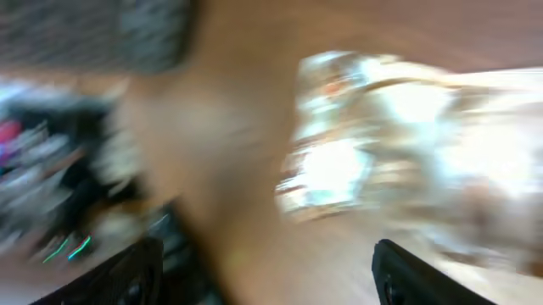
how much further does the gripper need to advance to be level with the packet at 382,152
Roughly is fine.

Still 134 millimeters.

Camera view: the packet at 382,152 left or right of the gripper?

Right.

